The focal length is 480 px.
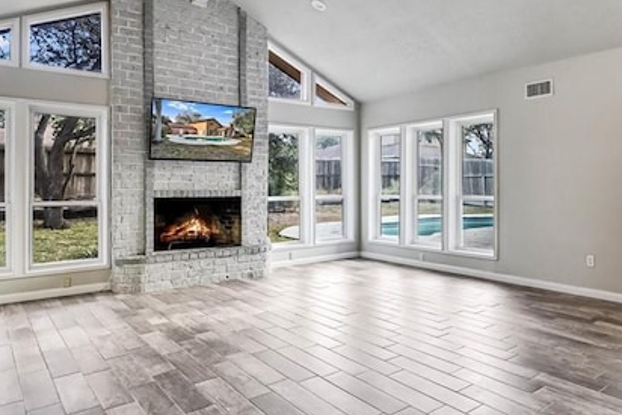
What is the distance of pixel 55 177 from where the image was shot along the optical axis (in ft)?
19.7

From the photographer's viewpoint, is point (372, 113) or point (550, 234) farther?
point (372, 113)

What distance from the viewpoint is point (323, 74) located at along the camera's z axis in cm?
778

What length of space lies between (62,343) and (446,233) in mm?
4813

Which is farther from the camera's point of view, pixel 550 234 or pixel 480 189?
pixel 480 189

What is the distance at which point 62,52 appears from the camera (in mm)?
5941

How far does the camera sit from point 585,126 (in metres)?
4.95

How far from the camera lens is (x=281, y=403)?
2865 millimetres

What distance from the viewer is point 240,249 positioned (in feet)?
22.2

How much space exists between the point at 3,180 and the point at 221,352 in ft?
11.6

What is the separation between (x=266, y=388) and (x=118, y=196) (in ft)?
12.7

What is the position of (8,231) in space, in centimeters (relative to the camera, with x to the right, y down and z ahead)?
(-325, 26, 575)

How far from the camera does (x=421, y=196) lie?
7.43 m

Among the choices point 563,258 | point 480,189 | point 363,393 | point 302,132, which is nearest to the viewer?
point 363,393

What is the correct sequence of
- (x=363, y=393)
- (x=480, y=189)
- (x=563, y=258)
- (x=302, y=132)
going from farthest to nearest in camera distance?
1. (x=302, y=132)
2. (x=480, y=189)
3. (x=563, y=258)
4. (x=363, y=393)

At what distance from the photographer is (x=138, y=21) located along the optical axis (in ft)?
20.2

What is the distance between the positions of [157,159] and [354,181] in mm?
3381

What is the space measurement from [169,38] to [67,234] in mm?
2694

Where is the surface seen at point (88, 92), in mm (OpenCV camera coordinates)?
(-2575, -1359, 6038)

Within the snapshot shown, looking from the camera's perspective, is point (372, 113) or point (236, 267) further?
point (372, 113)

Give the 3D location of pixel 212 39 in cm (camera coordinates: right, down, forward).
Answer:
(-130, -227, 667)

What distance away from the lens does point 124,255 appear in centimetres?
614

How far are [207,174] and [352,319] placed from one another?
3155 mm
